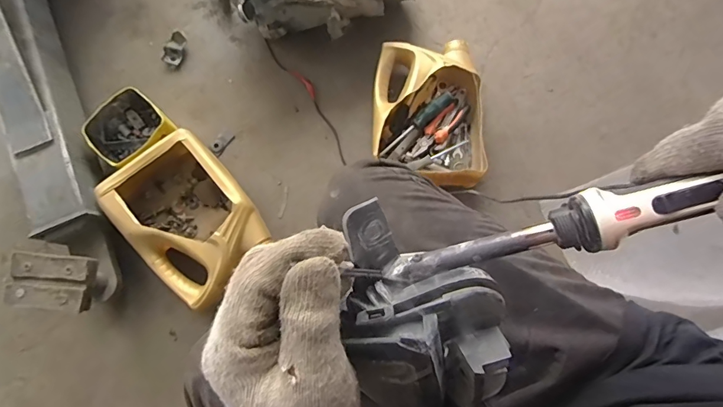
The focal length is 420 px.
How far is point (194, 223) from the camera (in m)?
0.728
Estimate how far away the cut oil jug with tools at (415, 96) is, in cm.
82.5
